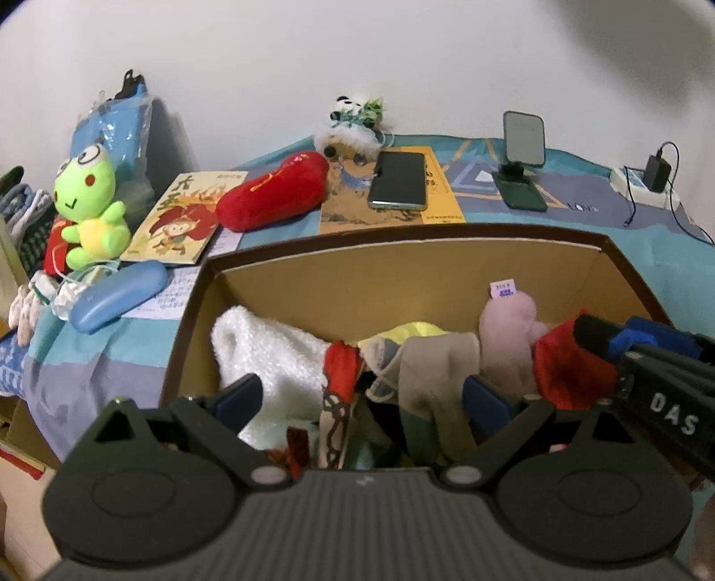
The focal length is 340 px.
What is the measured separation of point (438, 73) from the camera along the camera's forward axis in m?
0.426

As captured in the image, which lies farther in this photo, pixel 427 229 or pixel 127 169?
pixel 127 169

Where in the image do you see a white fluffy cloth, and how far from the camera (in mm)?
[264, 349], 169 mm

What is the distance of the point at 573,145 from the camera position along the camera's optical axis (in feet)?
1.584

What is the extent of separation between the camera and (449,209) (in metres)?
0.400

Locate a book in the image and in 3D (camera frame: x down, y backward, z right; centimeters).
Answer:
[179,219], at (-10.8, -40.8, -26.4)

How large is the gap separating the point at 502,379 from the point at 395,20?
49.3cm

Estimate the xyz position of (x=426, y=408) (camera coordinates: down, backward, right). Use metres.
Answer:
(0.050, -0.141, 0.027)

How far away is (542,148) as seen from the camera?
40.2 centimetres

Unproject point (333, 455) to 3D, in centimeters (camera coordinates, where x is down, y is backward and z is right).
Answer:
(7.9, -15.2, -1.6)

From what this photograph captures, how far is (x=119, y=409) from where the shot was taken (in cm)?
7.0

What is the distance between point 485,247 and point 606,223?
33.8 centimetres

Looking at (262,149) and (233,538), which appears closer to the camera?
(233,538)

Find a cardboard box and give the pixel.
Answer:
(626,264)

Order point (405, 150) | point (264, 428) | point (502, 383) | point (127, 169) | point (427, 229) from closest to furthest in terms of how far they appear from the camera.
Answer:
point (264, 428) < point (502, 383) < point (427, 229) < point (127, 169) < point (405, 150)

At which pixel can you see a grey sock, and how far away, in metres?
(429, 362), 0.149 metres

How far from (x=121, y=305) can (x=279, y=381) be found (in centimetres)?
28.6

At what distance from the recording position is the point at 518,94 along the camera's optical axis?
43.4 centimetres

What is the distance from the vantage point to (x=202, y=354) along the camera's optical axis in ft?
0.585

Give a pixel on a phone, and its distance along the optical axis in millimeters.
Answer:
(398, 181), 431 millimeters

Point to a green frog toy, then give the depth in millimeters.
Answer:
(92, 206), 329 millimeters

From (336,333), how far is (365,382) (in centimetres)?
9.1

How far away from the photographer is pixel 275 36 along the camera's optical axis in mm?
382
